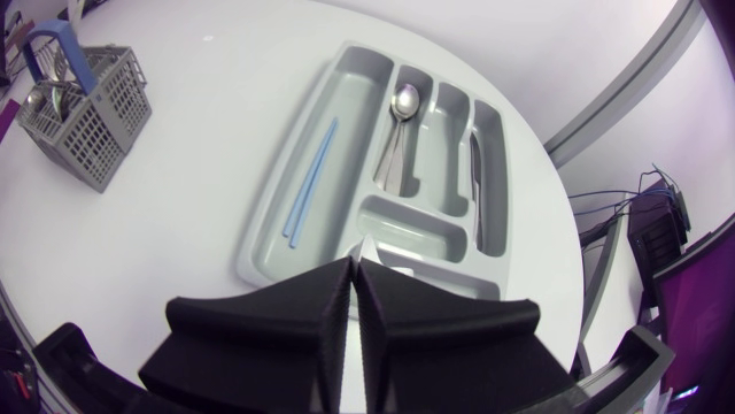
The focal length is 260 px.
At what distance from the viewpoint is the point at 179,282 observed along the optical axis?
21.4 cm

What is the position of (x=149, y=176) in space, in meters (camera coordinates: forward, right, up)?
(0.248, -0.256, 0.022)

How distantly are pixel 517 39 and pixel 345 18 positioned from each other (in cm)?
43.3

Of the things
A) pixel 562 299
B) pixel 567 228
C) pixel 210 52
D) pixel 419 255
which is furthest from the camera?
pixel 567 228

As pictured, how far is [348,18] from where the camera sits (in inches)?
19.71

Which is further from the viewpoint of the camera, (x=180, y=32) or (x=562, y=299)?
(x=180, y=32)

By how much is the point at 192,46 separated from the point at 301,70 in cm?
23.2

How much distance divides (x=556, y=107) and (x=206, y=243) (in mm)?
908

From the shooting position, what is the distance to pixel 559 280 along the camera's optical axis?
1.094 ft

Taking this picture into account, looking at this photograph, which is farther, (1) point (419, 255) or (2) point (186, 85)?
(2) point (186, 85)

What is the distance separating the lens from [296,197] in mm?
284

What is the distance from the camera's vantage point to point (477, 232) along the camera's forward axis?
324 mm

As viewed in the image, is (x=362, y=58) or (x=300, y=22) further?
(x=300, y=22)

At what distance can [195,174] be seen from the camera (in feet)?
0.878

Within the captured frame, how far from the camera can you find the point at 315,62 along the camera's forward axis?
0.399 metres

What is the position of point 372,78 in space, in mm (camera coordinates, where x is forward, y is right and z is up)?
(387, 25, 183)

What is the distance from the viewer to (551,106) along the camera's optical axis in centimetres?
60.2

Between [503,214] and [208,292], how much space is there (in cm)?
36.0

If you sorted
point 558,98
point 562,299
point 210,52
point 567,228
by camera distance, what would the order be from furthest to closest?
point 558,98
point 567,228
point 210,52
point 562,299

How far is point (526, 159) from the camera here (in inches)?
17.27

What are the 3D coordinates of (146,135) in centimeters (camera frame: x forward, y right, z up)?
(26.8, -29.1, 8.1)

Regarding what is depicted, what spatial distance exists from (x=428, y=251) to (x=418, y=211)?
0.179 feet

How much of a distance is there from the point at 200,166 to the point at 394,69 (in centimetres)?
29.3
